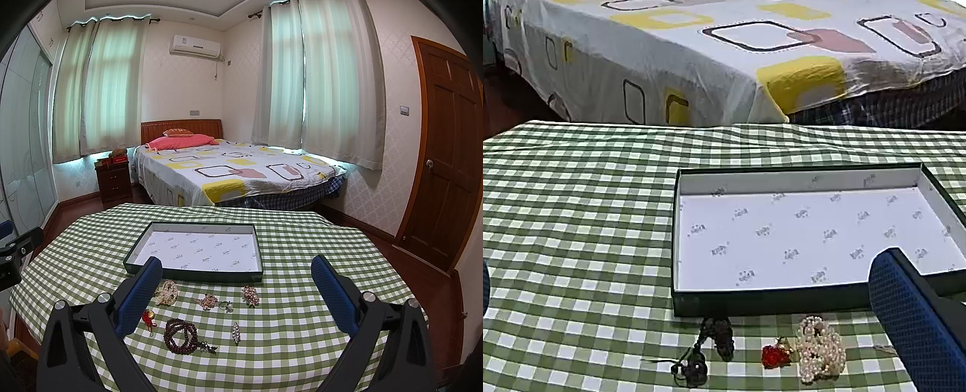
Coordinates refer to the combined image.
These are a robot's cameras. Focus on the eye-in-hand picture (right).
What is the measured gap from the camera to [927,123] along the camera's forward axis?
1282mm

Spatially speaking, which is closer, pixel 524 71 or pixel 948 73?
pixel 948 73

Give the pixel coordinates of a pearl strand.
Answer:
[820, 348]

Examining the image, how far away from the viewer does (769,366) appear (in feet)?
1.220

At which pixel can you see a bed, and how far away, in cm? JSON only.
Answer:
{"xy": [718, 34], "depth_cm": 99.0}

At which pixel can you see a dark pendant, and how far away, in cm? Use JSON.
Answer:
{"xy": [714, 339], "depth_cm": 39.4}

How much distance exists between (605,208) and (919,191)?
0.417 metres

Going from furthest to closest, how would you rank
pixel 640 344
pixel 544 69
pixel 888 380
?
pixel 544 69 → pixel 640 344 → pixel 888 380

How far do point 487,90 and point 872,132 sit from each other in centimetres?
213.3

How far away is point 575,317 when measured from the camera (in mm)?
406

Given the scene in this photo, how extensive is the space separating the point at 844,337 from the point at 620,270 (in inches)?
9.16

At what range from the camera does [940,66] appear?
1.185 m

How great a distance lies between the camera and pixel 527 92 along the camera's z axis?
7.147 ft

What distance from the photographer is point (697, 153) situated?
67.4 cm

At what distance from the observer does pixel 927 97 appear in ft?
3.915

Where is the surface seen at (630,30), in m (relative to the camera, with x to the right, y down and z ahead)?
(-0.223, -0.396, 1.035)

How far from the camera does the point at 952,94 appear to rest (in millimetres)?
1313

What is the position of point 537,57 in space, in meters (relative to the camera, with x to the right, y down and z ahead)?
(-0.708, -0.514, 1.585)

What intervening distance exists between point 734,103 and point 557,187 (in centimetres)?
37.2
